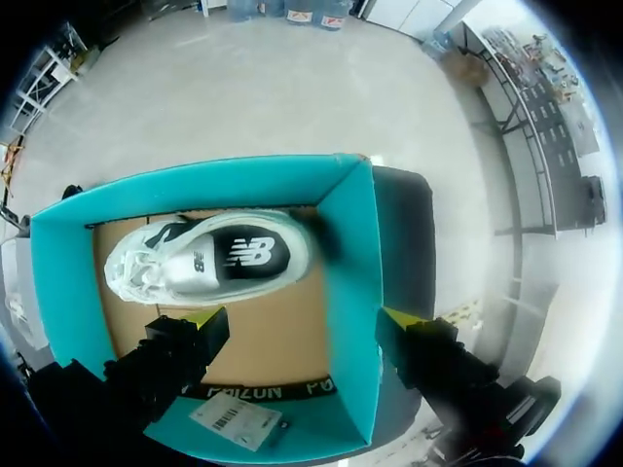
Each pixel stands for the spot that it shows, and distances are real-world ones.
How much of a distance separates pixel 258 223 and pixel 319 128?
1.112 meters

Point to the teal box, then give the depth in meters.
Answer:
(355, 293), 0.172 meters

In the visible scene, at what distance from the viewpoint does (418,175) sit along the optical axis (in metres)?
0.318

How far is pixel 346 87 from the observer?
1131 mm

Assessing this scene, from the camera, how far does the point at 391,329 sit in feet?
0.291

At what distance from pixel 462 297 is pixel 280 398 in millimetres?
1713

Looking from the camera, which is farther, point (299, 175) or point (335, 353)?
point (335, 353)

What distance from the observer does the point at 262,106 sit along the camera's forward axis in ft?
3.404

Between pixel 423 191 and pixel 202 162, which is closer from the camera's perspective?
pixel 202 162

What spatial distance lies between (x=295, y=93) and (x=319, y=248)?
1221mm

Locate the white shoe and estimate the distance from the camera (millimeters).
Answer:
[209,257], 184 millimeters

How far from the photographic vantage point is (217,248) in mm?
200

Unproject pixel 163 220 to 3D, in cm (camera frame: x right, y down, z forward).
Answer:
(-19.6, -2.2, 23.6)

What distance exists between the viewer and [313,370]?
269mm

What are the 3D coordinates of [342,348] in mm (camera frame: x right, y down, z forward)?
(44, 131, 212)

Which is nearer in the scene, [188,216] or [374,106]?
[188,216]

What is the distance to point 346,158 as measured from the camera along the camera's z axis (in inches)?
5.14

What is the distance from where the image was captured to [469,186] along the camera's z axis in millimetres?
1296

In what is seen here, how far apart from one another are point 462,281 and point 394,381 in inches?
57.54
